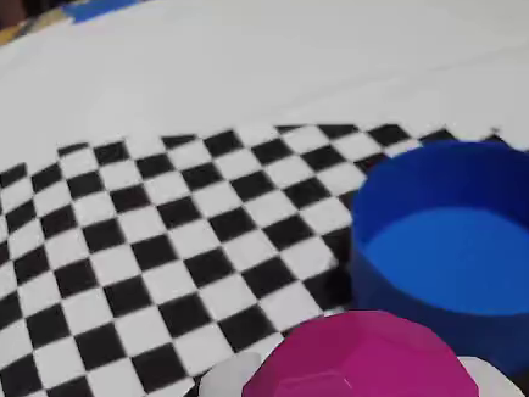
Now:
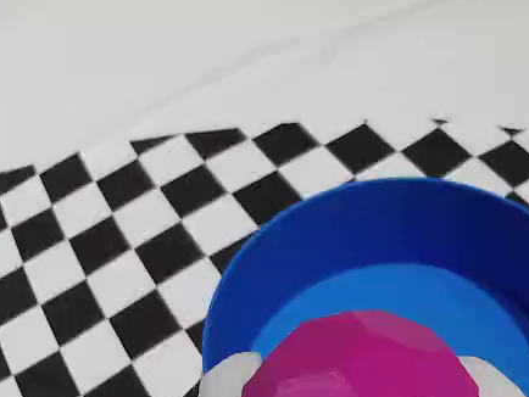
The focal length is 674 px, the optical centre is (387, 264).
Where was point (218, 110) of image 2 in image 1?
[340, 111]
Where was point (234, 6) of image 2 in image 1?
[346, 45]
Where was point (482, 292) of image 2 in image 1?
[521, 230]
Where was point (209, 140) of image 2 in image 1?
[333, 130]
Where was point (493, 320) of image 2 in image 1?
[528, 246]
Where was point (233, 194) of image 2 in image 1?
[354, 162]
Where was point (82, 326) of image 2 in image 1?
[241, 233]
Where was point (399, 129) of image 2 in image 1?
[471, 131]
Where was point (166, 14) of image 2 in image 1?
[292, 44]
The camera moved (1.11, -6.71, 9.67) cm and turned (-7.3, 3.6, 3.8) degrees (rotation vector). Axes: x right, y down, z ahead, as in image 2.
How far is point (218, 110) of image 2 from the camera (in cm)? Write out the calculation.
Match in image 1: (340, 111)
Lens distortion: too large to triangulate
Depth by eye ≈ 25.3 cm
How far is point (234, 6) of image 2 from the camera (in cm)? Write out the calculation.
Match in image 1: (346, 45)
Lens distortion: too large to triangulate
Depth by eye ≈ 29.9 cm
